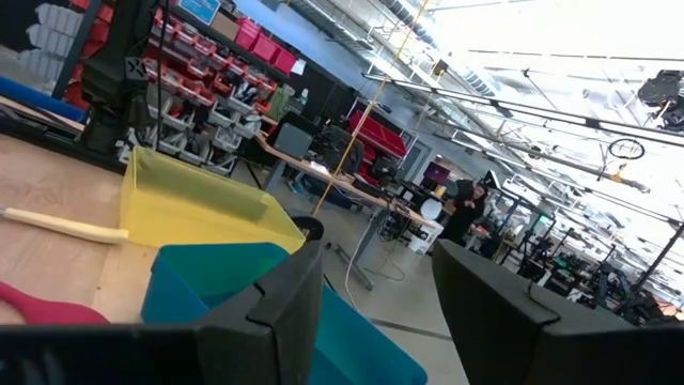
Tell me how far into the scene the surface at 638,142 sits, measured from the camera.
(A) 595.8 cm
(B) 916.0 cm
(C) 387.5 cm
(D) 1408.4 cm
(C)
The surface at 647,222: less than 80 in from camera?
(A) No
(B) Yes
(A)
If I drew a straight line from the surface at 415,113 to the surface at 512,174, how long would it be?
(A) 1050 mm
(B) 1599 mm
(B)
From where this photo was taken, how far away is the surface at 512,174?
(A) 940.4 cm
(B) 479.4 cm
(B)
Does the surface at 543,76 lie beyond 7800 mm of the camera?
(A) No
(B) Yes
(A)
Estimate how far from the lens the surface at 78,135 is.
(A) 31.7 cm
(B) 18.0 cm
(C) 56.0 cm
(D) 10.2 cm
(C)
